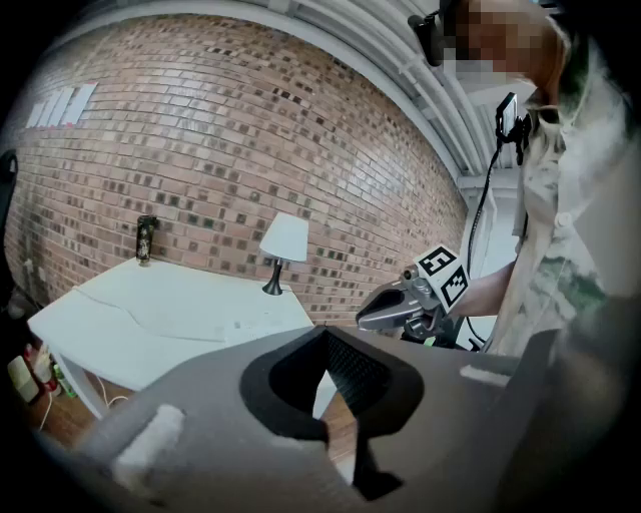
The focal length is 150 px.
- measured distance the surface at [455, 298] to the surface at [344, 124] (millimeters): 1045
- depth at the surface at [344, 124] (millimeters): 761
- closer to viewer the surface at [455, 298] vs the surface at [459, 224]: surface at [455, 298]
